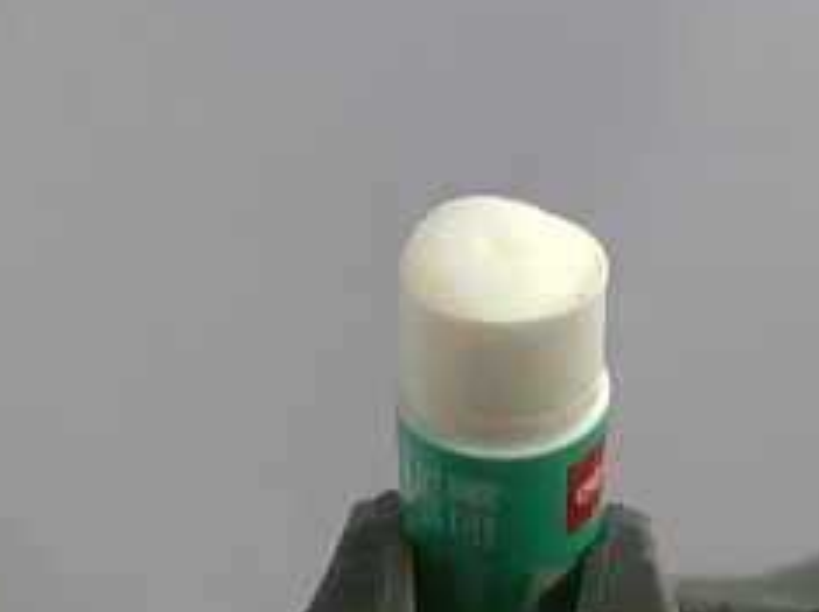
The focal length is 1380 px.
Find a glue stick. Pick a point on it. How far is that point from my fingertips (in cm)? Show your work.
Where the fingertips would meet: pixel (516, 540), depth ≈ 14.9 cm
Glue stick: pixel (502, 375), depth ≈ 11.7 cm
Ahead = object depth - fingertip depth = 11.7 - 14.9 = -3.2 cm
Right of the fingertips ≈ 0.0 cm
Down from the fingertips ≈ -1.8 cm
Total distance = √(ahead² + right² + down²) = √((-3.2)² + 0.0² + (-1.8)²) = 3.7 cm
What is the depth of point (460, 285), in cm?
11.7
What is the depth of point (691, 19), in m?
0.734
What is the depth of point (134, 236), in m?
0.750
